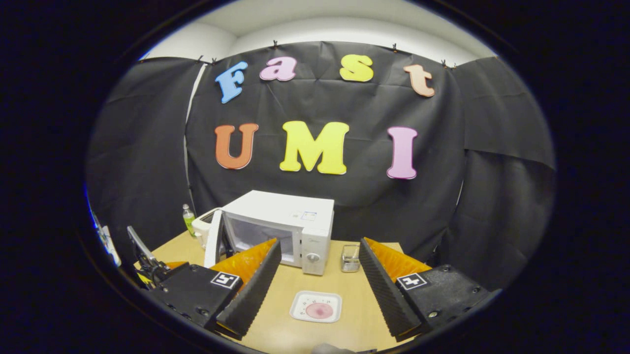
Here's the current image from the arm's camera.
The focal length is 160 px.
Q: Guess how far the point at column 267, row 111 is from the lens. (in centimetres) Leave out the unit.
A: 76.1
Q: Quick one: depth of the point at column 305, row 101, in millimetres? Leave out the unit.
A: 762
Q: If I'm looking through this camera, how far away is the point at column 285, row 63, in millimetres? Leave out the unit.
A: 699
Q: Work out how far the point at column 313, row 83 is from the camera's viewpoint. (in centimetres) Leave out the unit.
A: 73.6
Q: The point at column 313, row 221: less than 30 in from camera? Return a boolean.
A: True
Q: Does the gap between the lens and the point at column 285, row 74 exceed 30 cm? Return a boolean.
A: True
